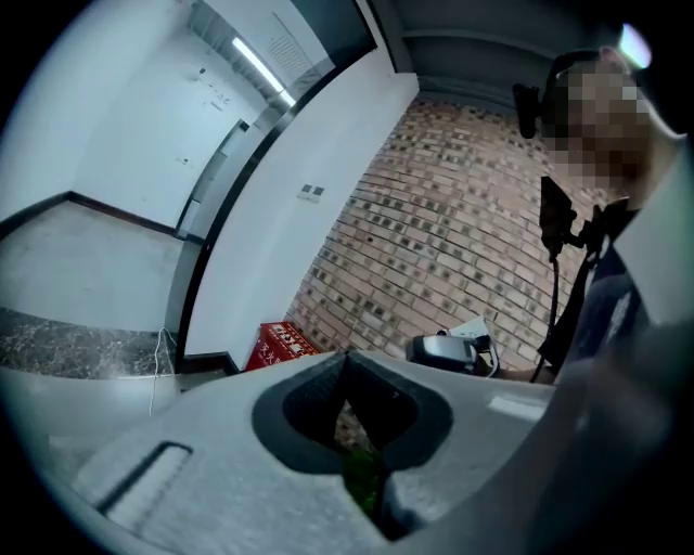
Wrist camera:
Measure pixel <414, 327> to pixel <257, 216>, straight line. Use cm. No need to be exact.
Approximately 94 cm.
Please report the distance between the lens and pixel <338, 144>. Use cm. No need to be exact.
Looks like 81 cm.
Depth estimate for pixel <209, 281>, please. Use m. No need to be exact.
Estimated at 0.70 m.
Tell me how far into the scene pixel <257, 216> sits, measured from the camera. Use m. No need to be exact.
Its depth is about 0.76 m.
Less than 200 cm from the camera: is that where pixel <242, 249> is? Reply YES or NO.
YES.
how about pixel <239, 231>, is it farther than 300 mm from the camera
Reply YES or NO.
YES.
